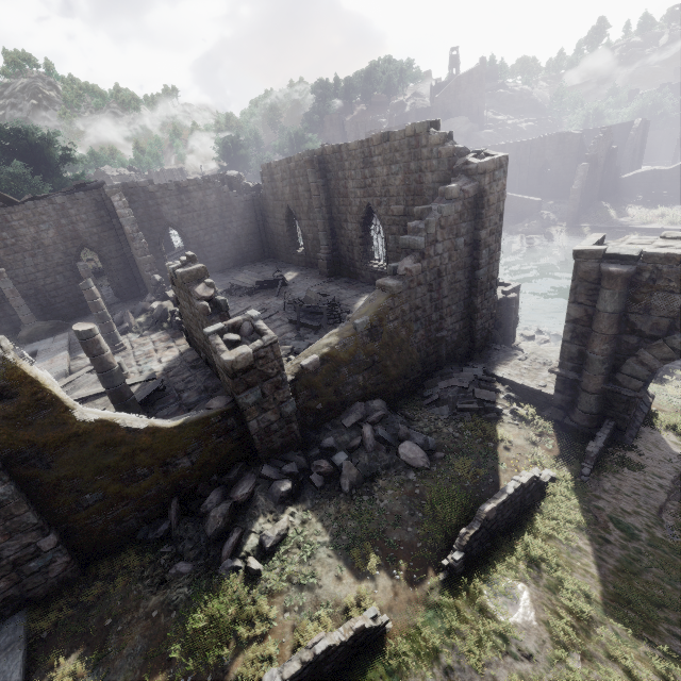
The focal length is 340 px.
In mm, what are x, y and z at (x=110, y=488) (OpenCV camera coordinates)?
(-5045, 3251, 7457)

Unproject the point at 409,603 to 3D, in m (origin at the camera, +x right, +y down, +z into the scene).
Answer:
(1.30, 4.99, 6.45)

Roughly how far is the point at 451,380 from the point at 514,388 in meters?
2.26

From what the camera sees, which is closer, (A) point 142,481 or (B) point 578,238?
(A) point 142,481

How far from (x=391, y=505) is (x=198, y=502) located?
15.8ft

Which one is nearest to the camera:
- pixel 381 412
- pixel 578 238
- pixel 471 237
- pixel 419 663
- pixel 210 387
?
pixel 419 663

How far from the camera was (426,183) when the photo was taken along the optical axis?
13461mm

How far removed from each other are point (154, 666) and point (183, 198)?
2501 cm

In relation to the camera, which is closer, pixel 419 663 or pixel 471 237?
pixel 419 663

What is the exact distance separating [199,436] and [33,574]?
387cm

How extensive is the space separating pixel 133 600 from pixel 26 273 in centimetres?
2176

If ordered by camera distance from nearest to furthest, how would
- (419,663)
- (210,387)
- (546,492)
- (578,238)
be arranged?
(419,663) < (546,492) < (210,387) < (578,238)

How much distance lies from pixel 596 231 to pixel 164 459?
135 feet

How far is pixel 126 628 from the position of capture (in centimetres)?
649

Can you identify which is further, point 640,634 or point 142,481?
point 142,481

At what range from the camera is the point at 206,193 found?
24.6m

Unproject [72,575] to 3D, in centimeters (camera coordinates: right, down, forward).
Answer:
(-572, 501, 727)

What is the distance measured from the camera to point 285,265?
2555 centimetres

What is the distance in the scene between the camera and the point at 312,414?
10.3m

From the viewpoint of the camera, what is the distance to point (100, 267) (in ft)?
99.2

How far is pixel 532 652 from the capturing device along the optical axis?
549 centimetres

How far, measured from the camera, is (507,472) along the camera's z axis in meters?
9.27

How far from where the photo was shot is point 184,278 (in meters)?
9.84
